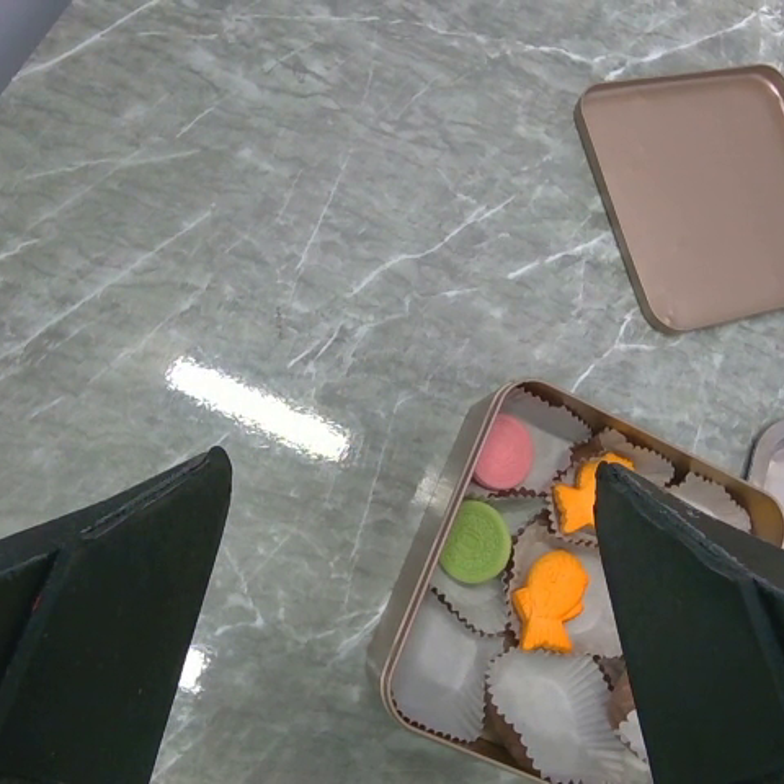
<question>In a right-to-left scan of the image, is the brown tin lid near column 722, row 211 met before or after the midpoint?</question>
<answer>Before.</answer>
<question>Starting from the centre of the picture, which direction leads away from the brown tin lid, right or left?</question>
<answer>Left.</answer>
